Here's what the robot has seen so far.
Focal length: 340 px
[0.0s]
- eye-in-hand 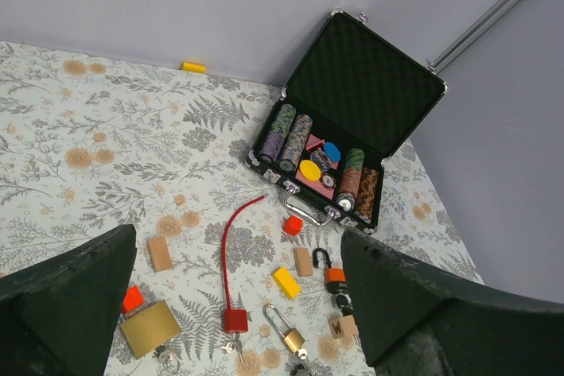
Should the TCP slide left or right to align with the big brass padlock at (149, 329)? left
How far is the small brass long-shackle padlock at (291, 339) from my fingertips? approx. 0.441 meters
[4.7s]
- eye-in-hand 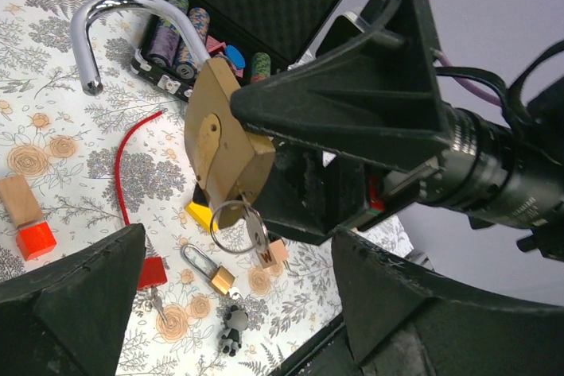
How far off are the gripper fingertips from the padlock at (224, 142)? approx. 0.039 meters
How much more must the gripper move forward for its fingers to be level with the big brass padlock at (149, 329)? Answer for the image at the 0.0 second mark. approx. 0.065 meters
